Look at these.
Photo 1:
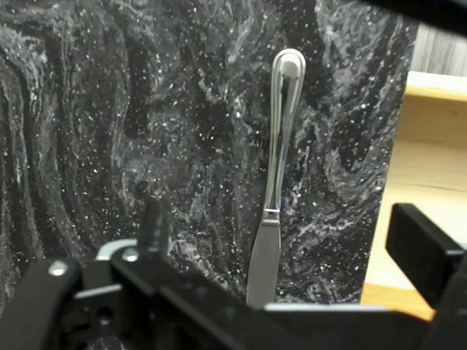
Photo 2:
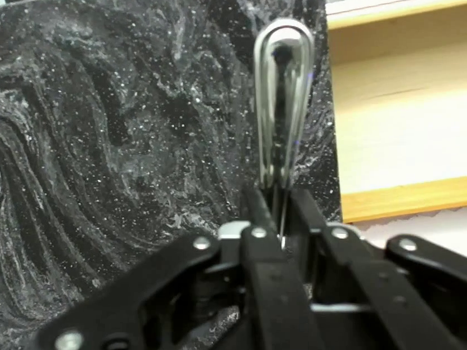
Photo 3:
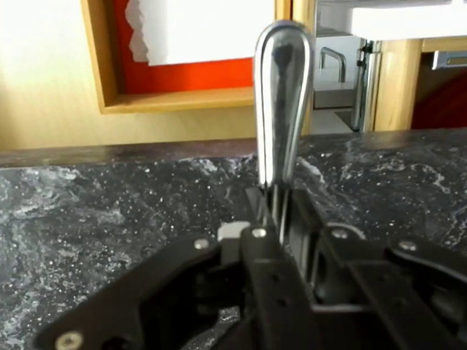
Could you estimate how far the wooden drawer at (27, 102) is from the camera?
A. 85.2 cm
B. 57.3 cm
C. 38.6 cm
C
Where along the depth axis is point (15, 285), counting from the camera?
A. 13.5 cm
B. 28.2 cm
B
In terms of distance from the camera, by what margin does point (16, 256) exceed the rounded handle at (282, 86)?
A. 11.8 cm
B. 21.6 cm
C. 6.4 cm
A
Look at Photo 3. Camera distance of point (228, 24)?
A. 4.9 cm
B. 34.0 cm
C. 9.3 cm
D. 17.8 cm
B
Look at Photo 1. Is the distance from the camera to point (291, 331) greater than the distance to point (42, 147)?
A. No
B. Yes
A
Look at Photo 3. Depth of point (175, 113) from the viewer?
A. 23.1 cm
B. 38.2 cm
B
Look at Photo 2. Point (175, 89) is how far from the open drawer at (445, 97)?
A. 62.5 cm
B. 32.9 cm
B
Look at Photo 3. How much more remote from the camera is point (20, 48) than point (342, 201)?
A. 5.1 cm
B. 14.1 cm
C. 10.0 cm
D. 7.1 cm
C
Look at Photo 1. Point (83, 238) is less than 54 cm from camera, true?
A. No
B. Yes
B
